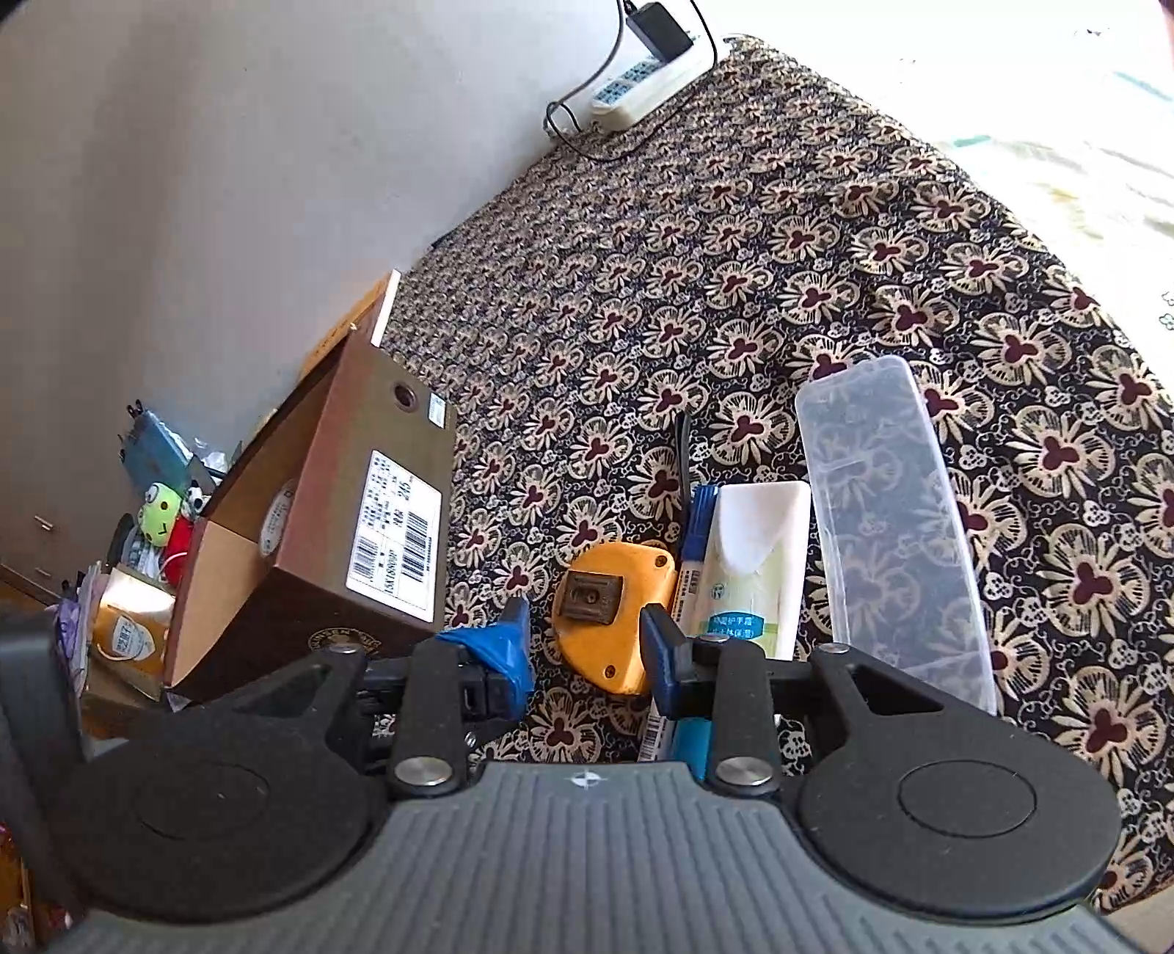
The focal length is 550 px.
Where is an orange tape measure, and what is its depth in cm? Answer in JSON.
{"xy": [613, 609], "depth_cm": 22.3}
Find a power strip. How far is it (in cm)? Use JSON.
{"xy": [646, 80], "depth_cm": 46.7}
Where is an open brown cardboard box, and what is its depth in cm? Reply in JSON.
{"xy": [366, 529], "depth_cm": 29.8}
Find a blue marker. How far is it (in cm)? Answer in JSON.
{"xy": [698, 543], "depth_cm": 22.2}
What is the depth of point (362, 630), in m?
0.288
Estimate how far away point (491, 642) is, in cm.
10.6
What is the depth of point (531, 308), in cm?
43.2
